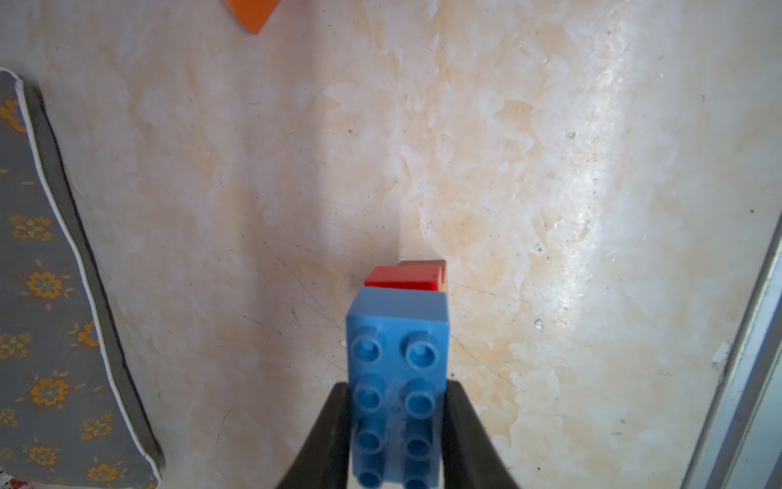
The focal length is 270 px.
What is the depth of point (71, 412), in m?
0.24
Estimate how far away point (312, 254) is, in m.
0.21
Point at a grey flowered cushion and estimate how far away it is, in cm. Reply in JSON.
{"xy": [74, 439], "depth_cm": 24.3}
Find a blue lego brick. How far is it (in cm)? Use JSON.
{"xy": [397, 321], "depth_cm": 8.0}
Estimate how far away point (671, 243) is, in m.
0.16
